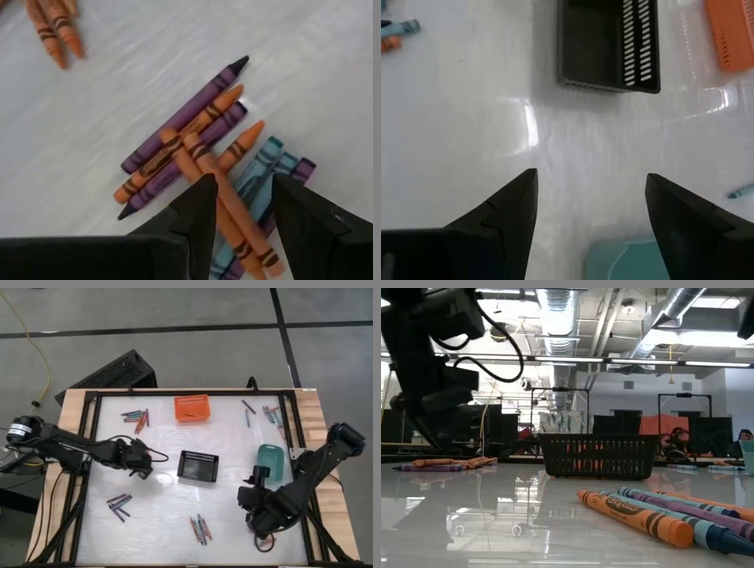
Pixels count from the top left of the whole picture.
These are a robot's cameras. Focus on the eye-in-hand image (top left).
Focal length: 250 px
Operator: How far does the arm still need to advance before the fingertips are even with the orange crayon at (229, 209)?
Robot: 1.1 cm.
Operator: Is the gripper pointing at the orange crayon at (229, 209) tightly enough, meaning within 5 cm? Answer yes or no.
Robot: Yes.
